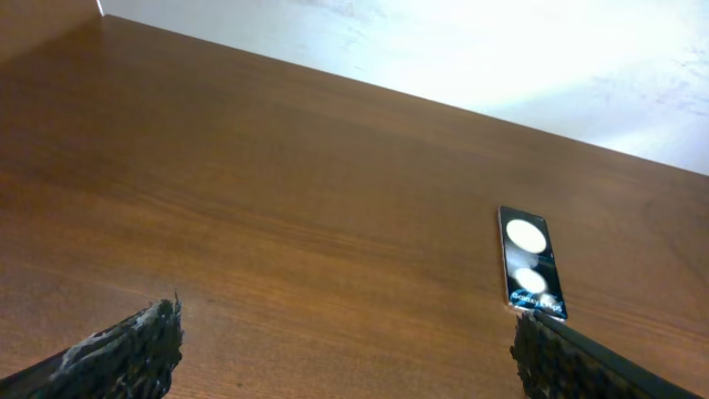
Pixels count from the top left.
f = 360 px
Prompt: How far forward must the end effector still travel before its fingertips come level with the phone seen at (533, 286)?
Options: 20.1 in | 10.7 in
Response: 10.7 in

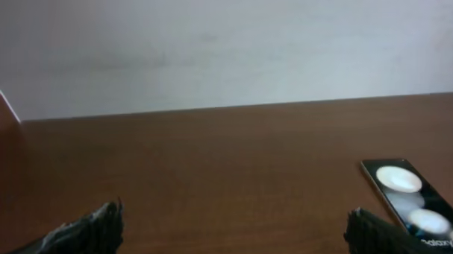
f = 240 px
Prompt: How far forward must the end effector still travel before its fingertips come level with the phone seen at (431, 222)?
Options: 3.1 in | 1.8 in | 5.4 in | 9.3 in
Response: 5.4 in

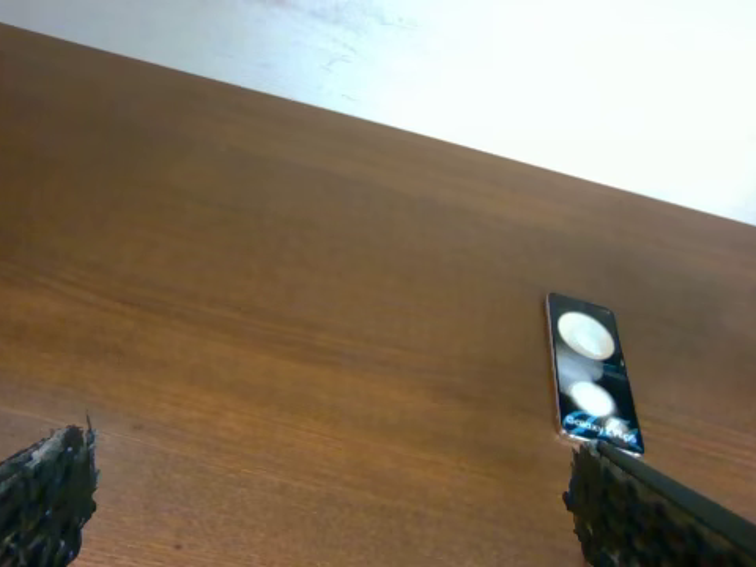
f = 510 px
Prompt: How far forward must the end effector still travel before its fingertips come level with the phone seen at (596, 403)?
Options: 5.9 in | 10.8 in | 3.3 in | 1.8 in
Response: 10.8 in

